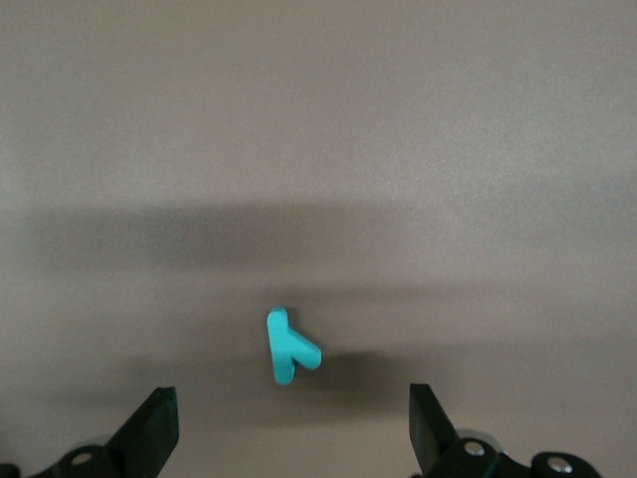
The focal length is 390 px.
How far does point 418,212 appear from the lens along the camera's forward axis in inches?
7.09

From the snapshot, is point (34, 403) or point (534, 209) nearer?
point (534, 209)

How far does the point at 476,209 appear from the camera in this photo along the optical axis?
0.179 metres

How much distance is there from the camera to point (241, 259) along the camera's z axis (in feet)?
0.613

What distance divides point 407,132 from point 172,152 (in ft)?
0.357

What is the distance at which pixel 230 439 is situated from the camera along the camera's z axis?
0.196m

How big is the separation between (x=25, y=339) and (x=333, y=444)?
0.537ft

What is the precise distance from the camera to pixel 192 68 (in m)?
0.179

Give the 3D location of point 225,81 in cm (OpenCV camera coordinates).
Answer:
(-4.2, -7.2, 17.9)

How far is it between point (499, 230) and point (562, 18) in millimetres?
94

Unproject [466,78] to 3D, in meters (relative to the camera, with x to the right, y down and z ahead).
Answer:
(0.065, -0.071, 0.173)

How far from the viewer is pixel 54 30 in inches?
7.12

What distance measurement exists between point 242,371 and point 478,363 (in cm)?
11.4

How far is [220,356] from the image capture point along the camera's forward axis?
0.192 metres

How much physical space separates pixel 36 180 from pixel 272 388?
0.499 ft

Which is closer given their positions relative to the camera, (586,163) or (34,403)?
(586,163)

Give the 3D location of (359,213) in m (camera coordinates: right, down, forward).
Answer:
(0.019, -0.012, 0.182)

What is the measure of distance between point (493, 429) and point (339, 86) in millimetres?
179

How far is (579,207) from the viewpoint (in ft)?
0.578

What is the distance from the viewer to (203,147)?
18.3cm
